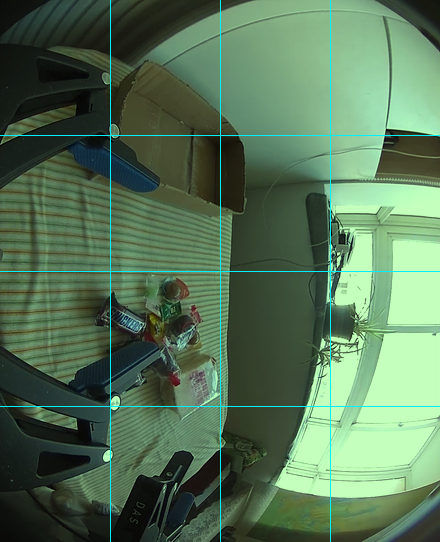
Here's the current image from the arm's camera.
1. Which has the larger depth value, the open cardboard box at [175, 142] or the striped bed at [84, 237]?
The open cardboard box.
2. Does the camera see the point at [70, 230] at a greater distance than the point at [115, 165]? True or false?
True.
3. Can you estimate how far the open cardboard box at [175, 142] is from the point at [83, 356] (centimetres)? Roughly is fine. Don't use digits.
Thirty-three centimetres.
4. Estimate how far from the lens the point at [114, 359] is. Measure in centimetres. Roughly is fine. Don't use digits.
Eight centimetres.
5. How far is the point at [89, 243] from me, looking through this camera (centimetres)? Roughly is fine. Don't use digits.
Nineteen centimetres.
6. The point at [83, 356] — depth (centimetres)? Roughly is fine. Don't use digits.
Eighteen centimetres.
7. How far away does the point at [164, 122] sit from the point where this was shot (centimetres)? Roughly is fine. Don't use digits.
Twenty-six centimetres.
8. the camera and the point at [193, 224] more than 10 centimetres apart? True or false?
True.
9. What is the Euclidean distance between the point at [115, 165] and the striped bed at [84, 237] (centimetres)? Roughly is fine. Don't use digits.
Fifteen centimetres.
